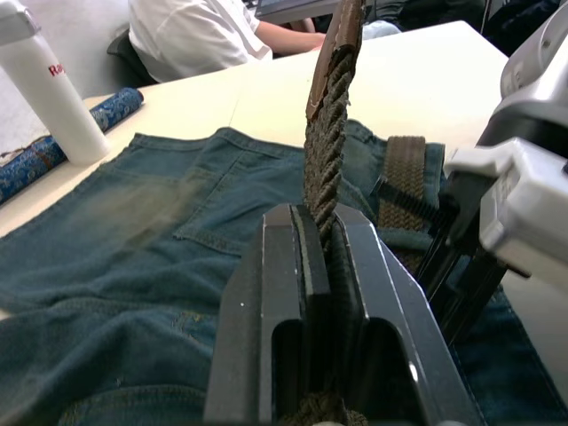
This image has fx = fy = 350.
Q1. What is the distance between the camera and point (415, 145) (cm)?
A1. I'd estimate 30.1 centimetres.

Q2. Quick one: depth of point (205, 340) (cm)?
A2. Maybe 23.0 centimetres.

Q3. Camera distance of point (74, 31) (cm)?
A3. Looks like 77.5 centimetres.

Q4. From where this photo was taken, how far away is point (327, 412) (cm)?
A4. It's about 6.7 centimetres away.

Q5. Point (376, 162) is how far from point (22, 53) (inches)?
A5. Just about 18.0 inches.

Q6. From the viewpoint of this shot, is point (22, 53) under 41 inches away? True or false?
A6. True

